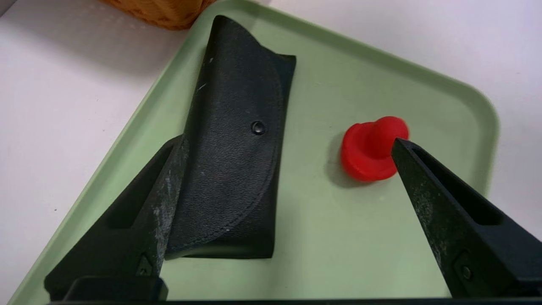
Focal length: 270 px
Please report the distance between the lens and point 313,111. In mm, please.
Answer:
It's roughly 228 millimeters from the lens.
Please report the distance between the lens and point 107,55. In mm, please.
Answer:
It's roughly 238 millimeters from the lens.
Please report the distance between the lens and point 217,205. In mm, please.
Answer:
It's roughly 168 millimeters from the lens.
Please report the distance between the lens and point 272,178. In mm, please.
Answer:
It's roughly 189 millimeters from the lens.
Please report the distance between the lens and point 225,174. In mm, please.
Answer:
It's roughly 174 millimeters from the lens.
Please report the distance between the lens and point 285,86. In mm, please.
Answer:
It's roughly 215 millimeters from the lens.
